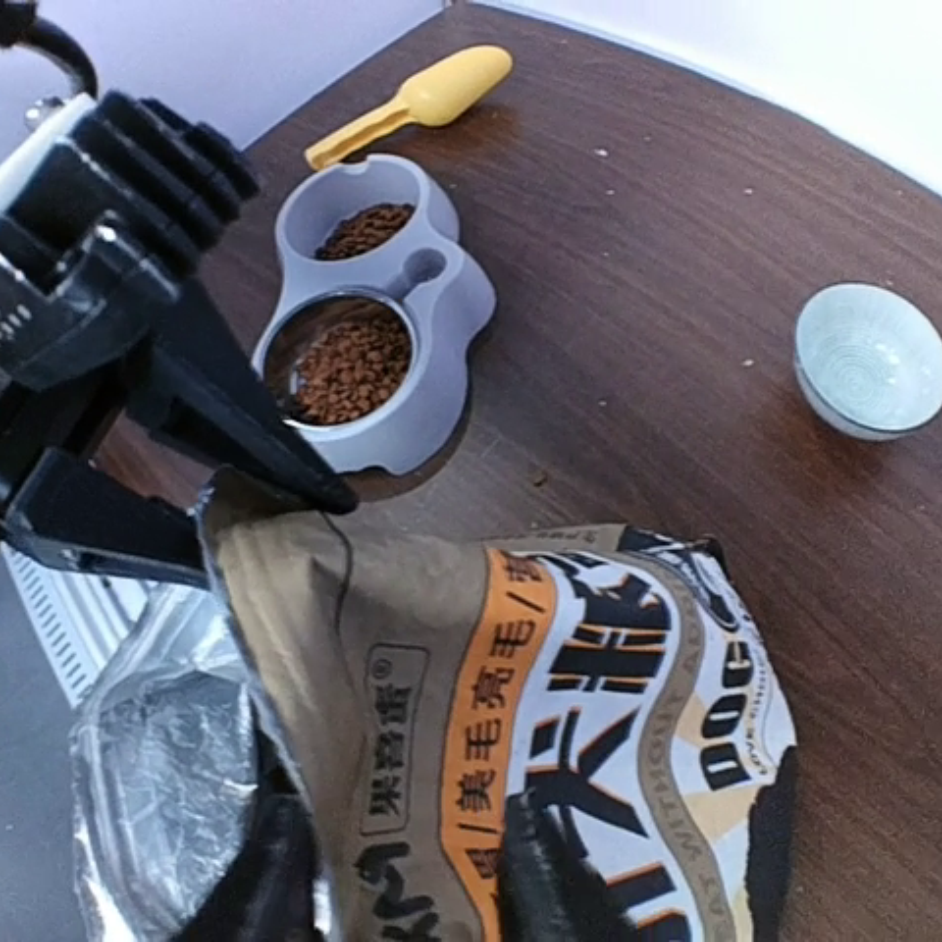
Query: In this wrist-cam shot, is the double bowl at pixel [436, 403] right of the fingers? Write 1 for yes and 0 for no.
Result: 1
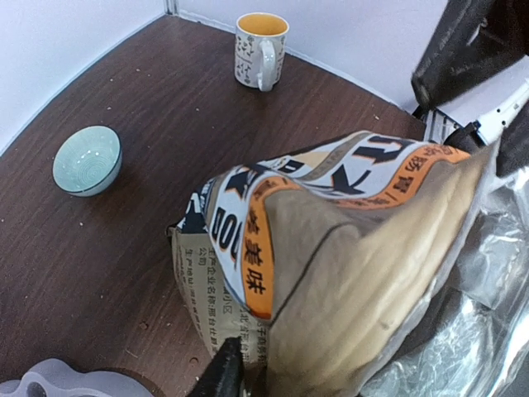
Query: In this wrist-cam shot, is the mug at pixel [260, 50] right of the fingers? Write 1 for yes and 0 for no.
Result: 0
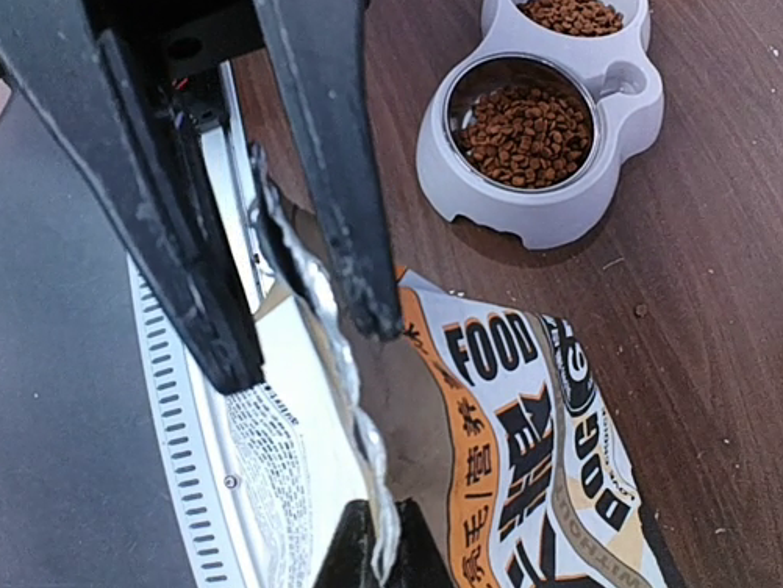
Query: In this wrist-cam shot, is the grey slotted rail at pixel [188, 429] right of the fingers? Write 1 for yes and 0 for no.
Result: 0
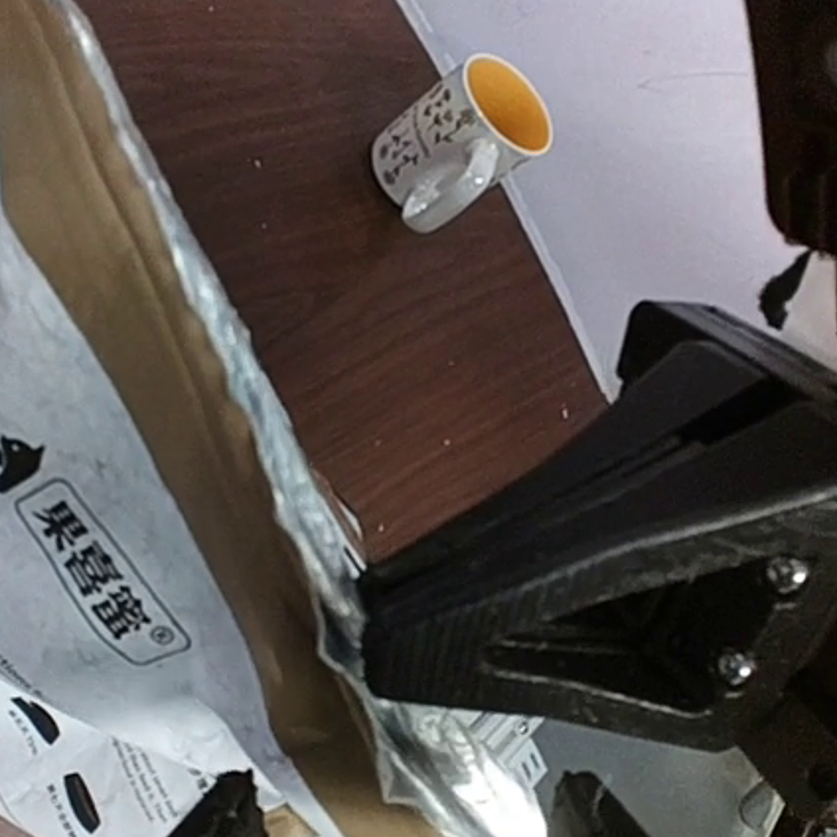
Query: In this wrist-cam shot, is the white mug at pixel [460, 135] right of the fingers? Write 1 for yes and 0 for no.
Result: 1
